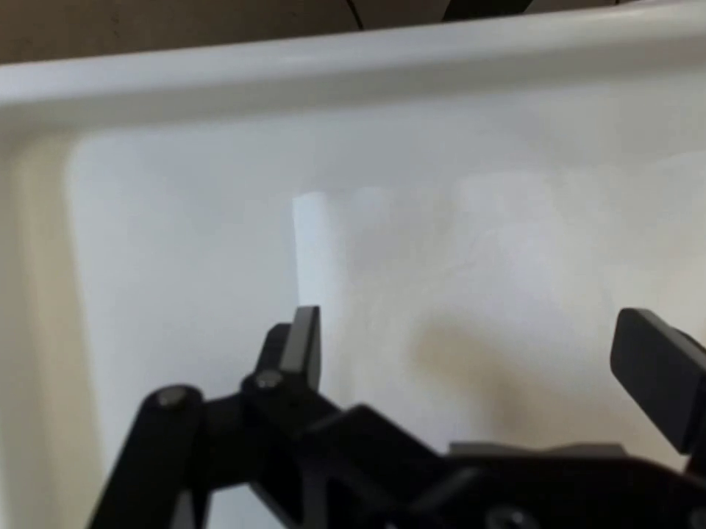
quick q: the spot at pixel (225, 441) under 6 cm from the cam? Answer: No.
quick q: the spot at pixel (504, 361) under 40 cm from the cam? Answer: Yes.
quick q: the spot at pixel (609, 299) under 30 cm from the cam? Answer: Yes.
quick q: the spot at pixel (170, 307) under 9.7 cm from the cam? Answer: No.
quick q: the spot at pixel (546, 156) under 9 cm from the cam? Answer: No.
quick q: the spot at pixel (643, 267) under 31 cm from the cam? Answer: Yes.
